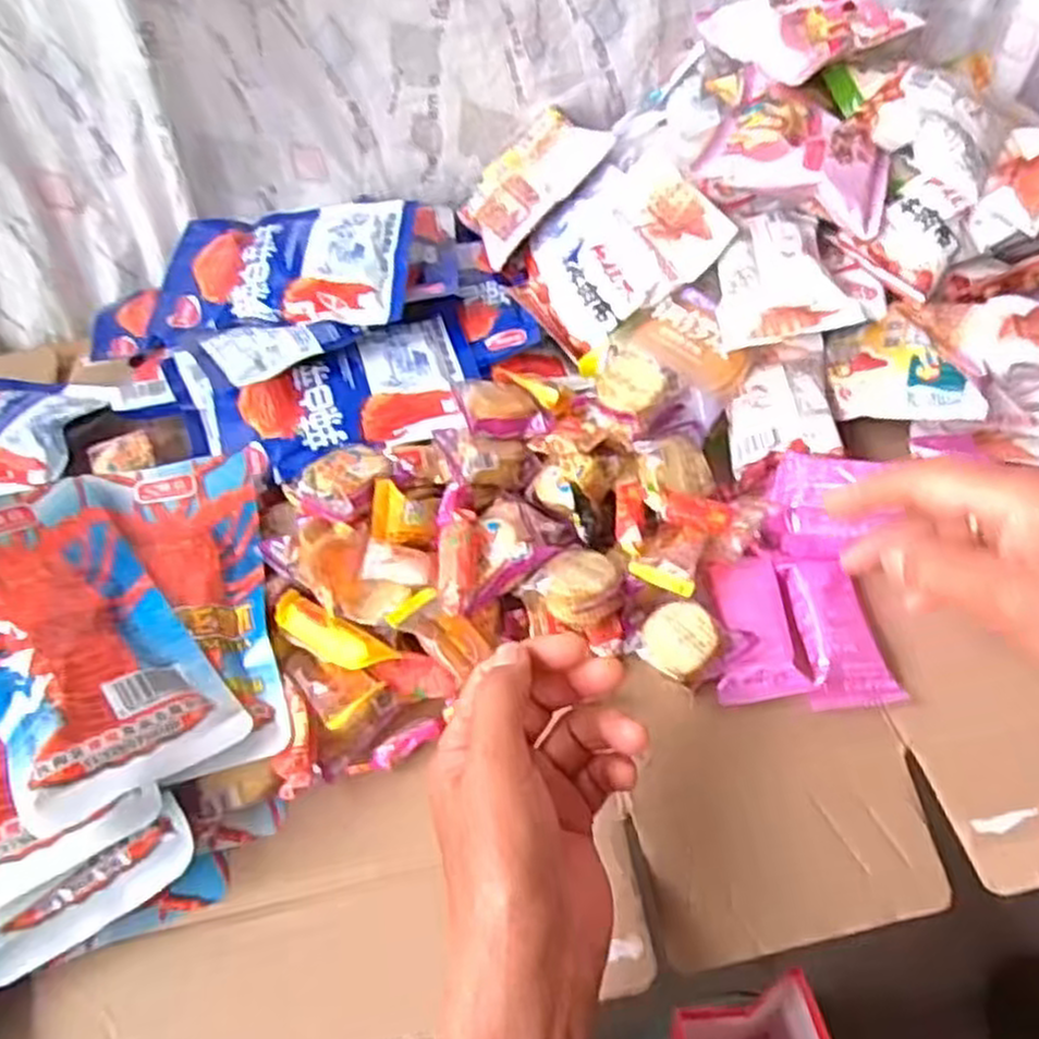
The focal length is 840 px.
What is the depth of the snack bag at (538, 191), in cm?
63.4
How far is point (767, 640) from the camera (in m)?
0.444
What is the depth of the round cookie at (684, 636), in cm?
44.0
